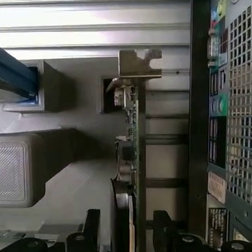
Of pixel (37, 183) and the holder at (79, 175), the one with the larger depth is the holder at (79, 175).
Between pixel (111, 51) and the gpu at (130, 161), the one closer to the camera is the gpu at (130, 161).
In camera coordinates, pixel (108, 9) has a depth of 260 millimetres.
